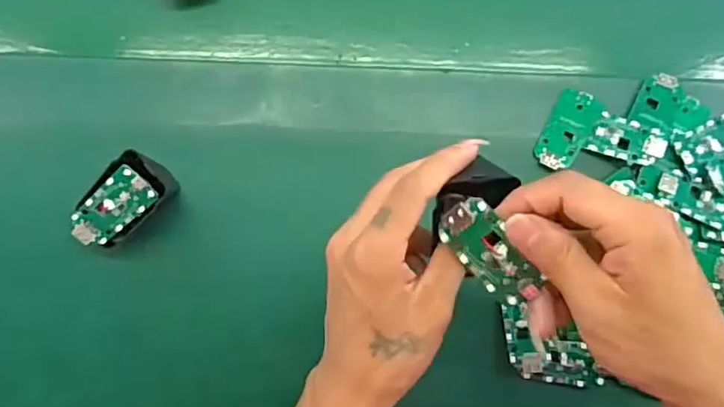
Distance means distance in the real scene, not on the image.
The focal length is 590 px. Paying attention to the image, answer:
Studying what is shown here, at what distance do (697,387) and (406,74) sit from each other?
29.0cm

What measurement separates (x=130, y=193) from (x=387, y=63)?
0.709 feet

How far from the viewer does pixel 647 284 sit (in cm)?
26.1

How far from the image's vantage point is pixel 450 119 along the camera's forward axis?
0.46 meters

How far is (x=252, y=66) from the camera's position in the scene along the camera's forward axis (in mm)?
456

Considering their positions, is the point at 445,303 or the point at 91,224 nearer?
the point at 445,303

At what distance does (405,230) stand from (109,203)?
0.23 meters

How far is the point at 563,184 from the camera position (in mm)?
276

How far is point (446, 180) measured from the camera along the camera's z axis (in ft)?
0.96

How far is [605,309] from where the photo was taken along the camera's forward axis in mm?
272

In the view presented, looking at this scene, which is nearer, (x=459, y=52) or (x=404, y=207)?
(x=404, y=207)

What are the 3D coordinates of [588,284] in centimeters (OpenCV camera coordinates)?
(10.5, 3.7, 27.6)

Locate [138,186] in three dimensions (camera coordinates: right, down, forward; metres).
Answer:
(-0.154, -0.012, 0.407)

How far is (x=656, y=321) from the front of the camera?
0.26 metres

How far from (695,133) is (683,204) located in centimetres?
5.6

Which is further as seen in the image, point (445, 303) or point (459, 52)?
point (459, 52)

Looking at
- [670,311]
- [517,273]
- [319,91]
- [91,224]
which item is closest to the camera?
[670,311]

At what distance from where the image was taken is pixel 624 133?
44.5 centimetres

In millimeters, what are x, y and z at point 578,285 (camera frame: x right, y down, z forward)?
(101, 38, 279)

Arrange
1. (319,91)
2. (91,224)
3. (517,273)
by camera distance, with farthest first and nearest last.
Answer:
(319,91) → (91,224) → (517,273)

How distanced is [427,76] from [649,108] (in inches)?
6.73

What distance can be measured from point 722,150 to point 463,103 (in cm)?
19.1

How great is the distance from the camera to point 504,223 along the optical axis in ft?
0.97
